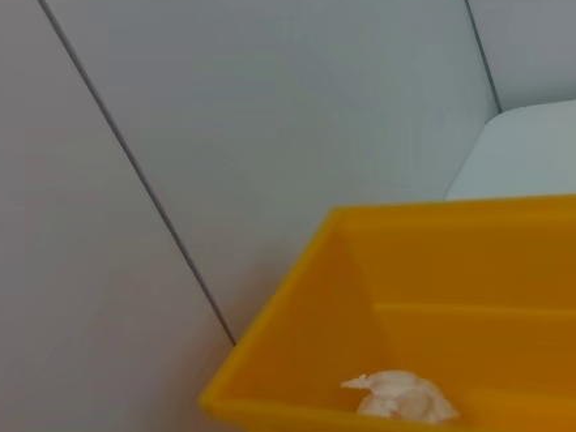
The spot at pixel column 568, row 16 is how far from the camera (inches)?
Estimated at 25.7 inches.
What's the camera's distance to the spot at pixel column 60, row 326 (inches)?
Looks like 12.8 inches.
Quick one: depth of the spot at pixel column 402, row 94 (inches)?
The spot at pixel column 402, row 94 sits about 22.8 inches away.
